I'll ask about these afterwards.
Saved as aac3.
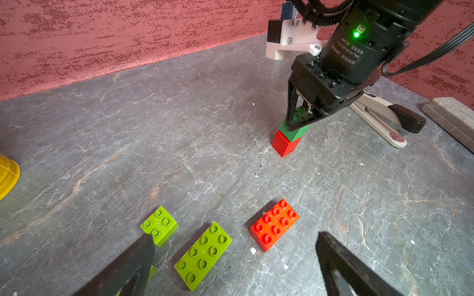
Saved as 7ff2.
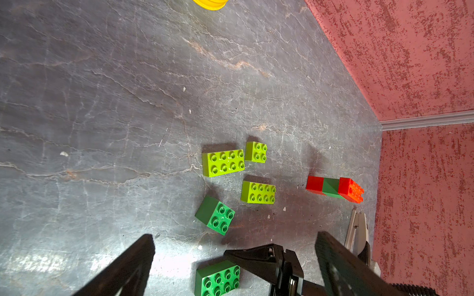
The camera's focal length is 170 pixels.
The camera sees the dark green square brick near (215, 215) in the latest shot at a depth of 8.3 in.
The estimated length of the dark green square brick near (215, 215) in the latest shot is 1.9 in.
